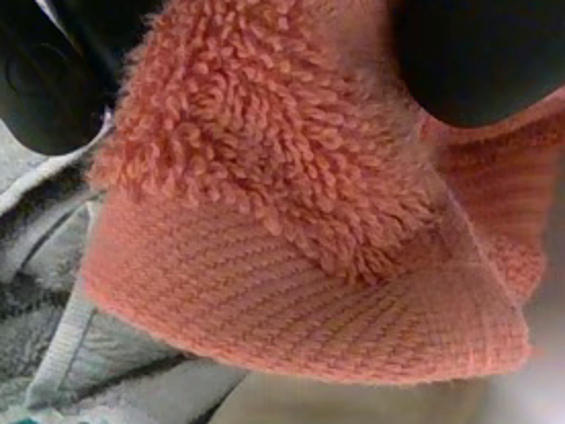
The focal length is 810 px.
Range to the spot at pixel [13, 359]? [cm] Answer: around 25 cm
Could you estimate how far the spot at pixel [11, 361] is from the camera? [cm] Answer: around 25 cm
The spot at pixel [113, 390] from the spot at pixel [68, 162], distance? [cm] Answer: around 7 cm
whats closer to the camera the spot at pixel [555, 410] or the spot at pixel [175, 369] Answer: the spot at pixel [555, 410]
